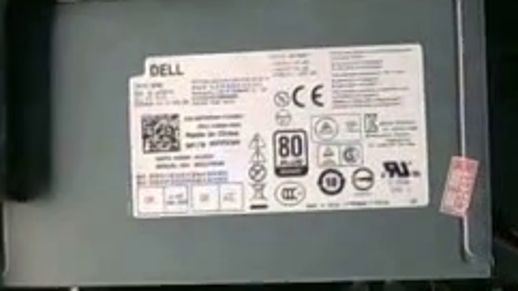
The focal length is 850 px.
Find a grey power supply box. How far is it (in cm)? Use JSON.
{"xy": [251, 131], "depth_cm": 22.2}
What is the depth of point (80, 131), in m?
0.224
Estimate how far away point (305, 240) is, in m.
0.221
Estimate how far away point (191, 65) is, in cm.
22.4
